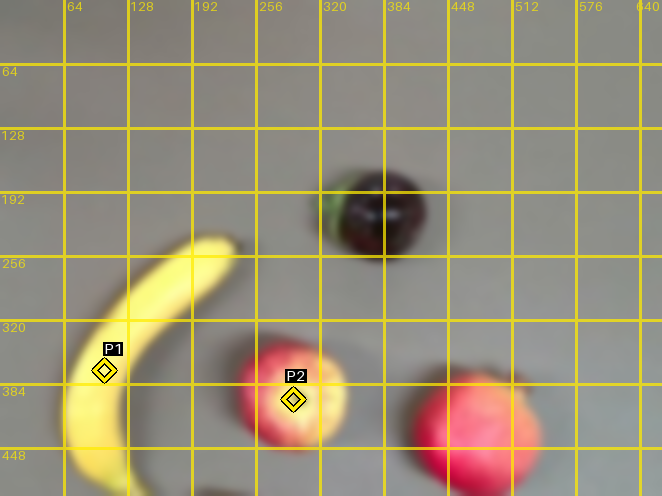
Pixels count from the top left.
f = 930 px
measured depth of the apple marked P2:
585 millimeters
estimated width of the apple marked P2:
67 millimeters
